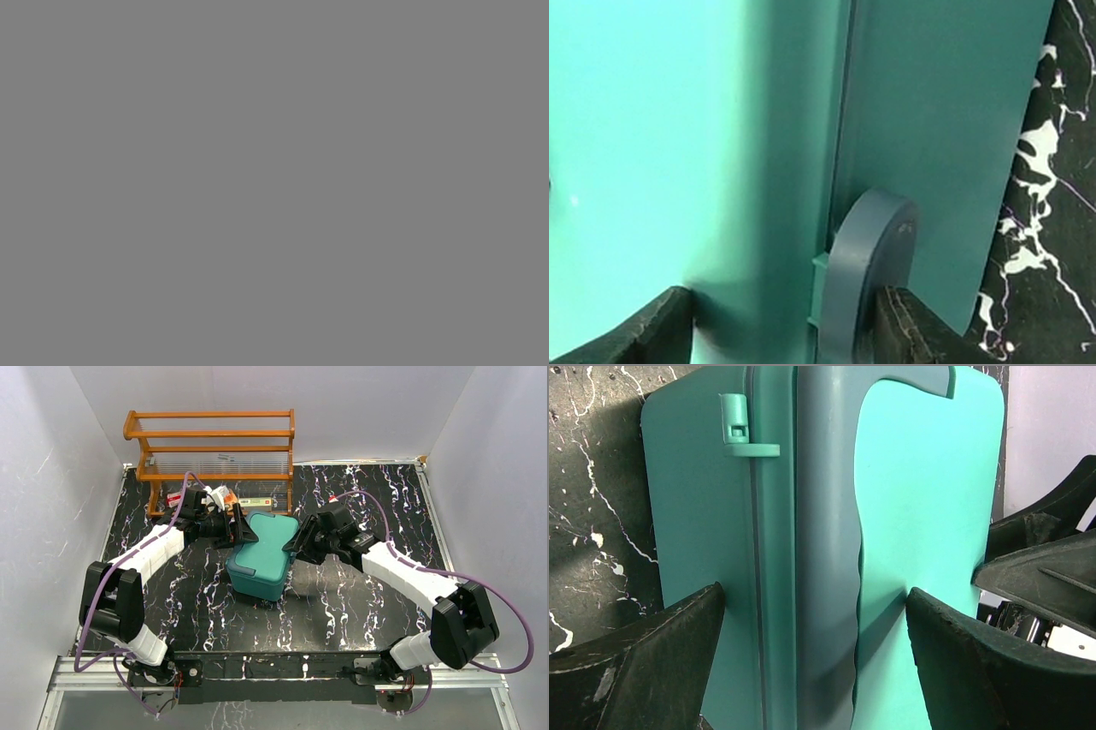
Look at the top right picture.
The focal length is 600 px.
Is the round grey disc at (866, 259) left or right of the gripper, and by how much, in cm? A rough figure will do.
2 cm right
depth of the round grey disc at (866, 259)
A. 8 cm
B. 14 cm
B.
how far is the kit at (664, 87) in front of gripper along the direction its pointing
Use cm. A rough figure will do.
2 cm
Is the kit at (664, 87) left or right of the robot hand?
A. right
B. left
B.
